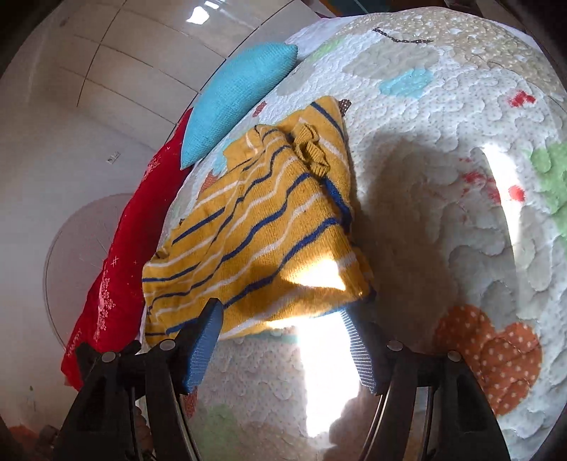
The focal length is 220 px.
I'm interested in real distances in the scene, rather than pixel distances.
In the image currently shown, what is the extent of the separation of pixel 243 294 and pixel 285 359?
0.050 m

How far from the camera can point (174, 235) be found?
246mm

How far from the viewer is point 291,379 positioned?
11.6 centimetres

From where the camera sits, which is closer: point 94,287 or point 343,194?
point 343,194

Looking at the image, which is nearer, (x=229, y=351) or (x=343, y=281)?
(x=343, y=281)

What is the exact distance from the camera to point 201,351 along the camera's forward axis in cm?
8.0

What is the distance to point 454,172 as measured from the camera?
8.5 centimetres

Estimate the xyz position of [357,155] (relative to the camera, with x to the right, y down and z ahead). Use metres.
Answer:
(0.058, -0.066, 0.147)

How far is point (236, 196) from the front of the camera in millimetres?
196

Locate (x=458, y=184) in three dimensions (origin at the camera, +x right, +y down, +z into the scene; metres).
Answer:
(0.093, -0.031, 0.082)

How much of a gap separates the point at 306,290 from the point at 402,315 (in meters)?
0.049

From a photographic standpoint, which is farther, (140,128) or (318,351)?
(140,128)

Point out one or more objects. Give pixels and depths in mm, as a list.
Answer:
- quilt (408, 199): 105 mm

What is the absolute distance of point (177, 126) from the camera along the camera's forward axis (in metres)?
1.806

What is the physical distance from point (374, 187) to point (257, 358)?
14.3 cm

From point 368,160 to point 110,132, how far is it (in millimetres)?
2621

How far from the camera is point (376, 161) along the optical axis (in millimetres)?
131

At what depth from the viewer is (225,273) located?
159 millimetres
